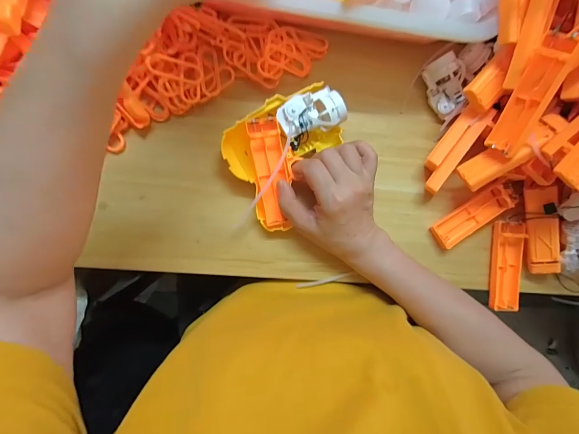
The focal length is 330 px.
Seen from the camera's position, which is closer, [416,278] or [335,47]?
[416,278]

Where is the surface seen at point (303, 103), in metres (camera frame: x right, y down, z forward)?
(0.016, -0.119, 0.347)

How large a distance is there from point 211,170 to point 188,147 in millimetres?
35

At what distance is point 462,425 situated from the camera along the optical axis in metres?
0.20

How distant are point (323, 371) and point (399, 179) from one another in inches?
9.83

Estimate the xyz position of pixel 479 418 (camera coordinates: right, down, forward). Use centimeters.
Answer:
(12.6, 13.3, 20.8)

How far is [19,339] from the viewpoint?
0.21 meters

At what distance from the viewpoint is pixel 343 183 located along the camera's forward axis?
1.052 ft

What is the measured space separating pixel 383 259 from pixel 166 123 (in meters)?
0.28

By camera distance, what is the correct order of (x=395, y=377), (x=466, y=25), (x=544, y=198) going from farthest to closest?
(x=544, y=198) → (x=466, y=25) → (x=395, y=377)

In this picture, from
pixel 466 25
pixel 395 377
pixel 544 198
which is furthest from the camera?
pixel 544 198

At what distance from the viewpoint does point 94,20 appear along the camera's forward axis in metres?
0.18

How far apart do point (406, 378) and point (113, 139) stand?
35.6cm

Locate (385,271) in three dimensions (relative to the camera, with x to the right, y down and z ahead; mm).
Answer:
(102, 57, 341)

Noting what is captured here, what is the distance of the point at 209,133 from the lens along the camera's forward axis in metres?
0.38

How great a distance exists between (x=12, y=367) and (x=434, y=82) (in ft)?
1.42

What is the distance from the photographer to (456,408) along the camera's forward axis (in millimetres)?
212

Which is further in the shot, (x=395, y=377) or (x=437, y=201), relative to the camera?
(x=437, y=201)

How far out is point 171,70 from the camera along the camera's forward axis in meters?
0.36

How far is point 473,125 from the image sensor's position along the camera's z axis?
352 mm

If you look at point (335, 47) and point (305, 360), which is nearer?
point (305, 360)

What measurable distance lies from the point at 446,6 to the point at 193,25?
24.8cm

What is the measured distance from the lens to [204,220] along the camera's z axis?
0.38 metres
